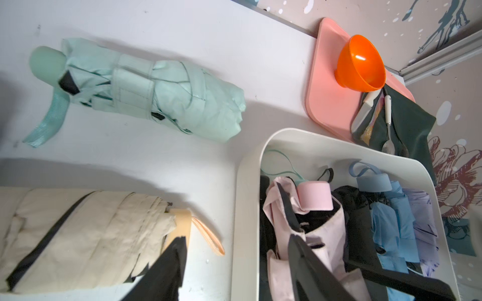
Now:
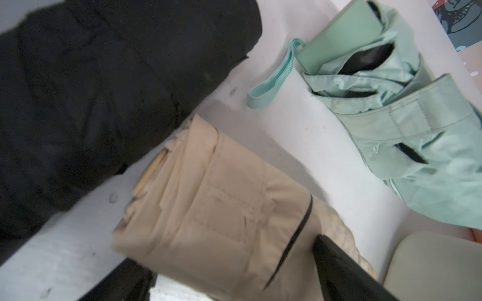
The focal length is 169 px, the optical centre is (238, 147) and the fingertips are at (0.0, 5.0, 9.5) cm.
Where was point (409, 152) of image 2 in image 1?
[157, 115]
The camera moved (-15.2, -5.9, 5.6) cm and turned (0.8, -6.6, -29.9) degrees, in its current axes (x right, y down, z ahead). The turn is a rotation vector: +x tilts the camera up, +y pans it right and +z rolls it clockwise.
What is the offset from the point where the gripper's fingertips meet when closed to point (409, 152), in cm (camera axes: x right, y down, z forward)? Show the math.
Match in image 1: (157, 115)
Lens distortion: small
With the camera's turn undone = (157, 115) rotated by (-0.8, 6.6, 29.9) degrees = (204, 89)
Shift in x = 204 - 409 = -205 px
Pixels from centre = 204 - 238 = -34 px
Depth = (focal length × move right - pixels from centre × move ahead) / shift = (169 × (-15.2) - (-34) × 5.6) / (-205) = (-2568.8 - (-190.4)) / (-205) = -2378.4 / (-205) = 11.6 cm
Right of the camera = (x - centre x) × depth / focal length = (409 - 238) × 11.6 / 169 = 11.7 cm
Down from the camera = (y - centre y) × depth / focal length = (152 - 147) × 11.6 / 169 = 0.3 cm
Offset = (right, down, depth) - fingertips = (11.7, 0.3, 11.6) - (0.0, 5.0, 9.5) = (11.7, -4.7, 2.1) cm
Would the fingertips close on that exact spot? no
